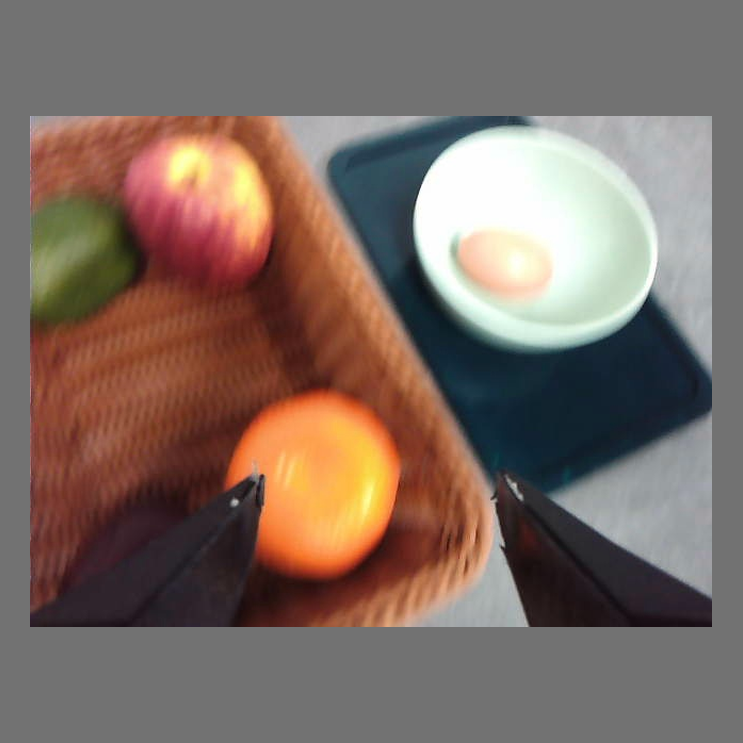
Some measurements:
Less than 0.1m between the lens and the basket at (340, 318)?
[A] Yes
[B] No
[B]
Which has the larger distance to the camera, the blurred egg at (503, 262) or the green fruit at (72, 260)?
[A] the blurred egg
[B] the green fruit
[A]
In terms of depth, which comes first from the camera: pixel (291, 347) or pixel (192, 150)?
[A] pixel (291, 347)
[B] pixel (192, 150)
[B]
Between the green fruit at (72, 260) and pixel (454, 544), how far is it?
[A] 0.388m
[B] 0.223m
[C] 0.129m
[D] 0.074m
[B]
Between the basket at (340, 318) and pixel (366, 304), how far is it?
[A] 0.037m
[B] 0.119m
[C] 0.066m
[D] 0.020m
[D]
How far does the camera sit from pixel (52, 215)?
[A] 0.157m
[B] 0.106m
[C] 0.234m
[C]
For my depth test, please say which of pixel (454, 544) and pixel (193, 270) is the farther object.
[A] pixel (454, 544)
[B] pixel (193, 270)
[B]
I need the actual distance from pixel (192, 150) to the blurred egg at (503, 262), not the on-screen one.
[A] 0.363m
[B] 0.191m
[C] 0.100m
[B]
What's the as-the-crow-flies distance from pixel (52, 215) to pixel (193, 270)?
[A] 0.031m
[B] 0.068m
[B]
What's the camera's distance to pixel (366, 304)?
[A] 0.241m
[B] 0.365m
[A]
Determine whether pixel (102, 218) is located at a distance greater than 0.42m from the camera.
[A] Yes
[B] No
[B]
